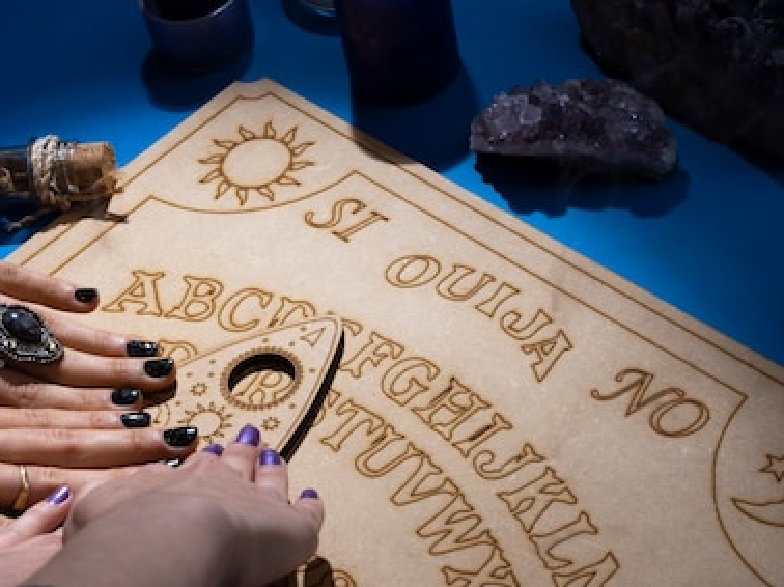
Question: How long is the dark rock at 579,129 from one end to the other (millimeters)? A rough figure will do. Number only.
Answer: 75

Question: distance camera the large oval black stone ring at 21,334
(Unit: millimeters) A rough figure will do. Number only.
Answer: 889

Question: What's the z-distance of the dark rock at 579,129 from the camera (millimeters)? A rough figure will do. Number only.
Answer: 927

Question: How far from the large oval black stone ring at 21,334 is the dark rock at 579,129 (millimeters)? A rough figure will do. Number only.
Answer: 222

